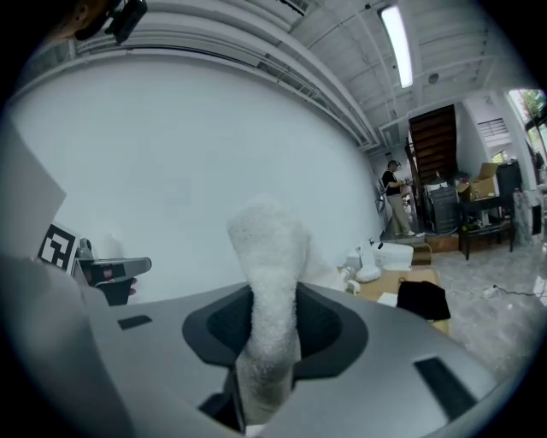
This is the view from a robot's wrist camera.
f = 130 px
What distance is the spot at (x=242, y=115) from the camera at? 72.3 cm or so.
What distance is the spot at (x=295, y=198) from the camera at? 90.4 cm or so.
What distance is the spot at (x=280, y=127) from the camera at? 93.5 cm or so.
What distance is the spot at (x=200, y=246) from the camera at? 50.6 cm or so.
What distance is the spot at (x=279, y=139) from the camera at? 89.8 cm or so.
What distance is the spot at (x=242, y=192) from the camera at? 66.4 cm or so.
